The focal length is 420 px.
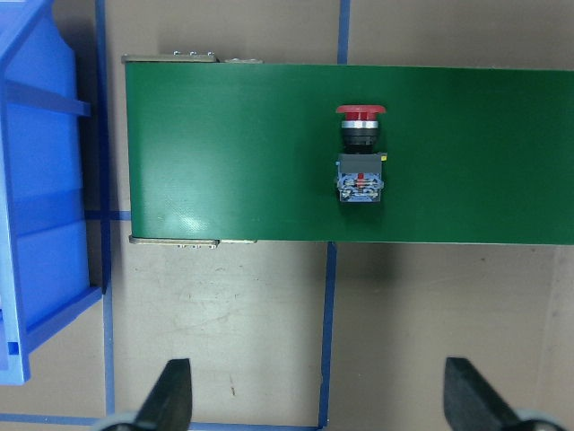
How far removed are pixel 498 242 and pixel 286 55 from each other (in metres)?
0.266

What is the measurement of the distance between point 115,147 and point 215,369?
0.854ft

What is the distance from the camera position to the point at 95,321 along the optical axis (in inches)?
17.80

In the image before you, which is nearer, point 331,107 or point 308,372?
point 331,107

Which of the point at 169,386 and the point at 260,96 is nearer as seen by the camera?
the point at 169,386

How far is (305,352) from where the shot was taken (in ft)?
1.498

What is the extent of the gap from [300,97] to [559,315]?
1.197 ft

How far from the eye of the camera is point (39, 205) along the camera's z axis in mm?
350

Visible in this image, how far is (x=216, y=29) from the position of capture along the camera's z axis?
408 millimetres

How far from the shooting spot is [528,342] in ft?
1.489

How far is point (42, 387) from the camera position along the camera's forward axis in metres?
0.464

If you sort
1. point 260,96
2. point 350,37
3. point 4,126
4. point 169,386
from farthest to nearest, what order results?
point 350,37 > point 260,96 > point 4,126 > point 169,386

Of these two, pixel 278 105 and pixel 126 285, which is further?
pixel 126 285

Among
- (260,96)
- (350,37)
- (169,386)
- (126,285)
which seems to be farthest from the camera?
(126,285)

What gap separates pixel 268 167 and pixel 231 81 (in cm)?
7.8

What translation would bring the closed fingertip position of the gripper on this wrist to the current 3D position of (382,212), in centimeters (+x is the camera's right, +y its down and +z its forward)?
(6.9, -6.2, 20.5)

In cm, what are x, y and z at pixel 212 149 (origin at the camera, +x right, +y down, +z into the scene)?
(-6.6, -5.8, 35.8)

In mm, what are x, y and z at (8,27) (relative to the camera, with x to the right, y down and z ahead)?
(-208, -141, 307)

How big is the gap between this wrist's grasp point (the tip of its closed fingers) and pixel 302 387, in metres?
0.330

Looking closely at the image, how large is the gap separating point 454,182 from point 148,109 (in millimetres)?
270

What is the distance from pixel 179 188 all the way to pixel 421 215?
0.697 ft

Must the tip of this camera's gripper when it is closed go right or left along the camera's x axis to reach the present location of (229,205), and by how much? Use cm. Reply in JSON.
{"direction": "left", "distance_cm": 6.5}

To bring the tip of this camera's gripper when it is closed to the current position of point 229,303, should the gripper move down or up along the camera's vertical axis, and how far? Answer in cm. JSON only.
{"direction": "down", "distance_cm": 3.6}

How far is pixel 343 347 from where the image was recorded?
17.93 inches

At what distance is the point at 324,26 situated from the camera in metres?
0.407

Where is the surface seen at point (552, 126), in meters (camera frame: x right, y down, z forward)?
(0.225, -0.078, 0.354)

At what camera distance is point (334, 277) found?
0.444 metres
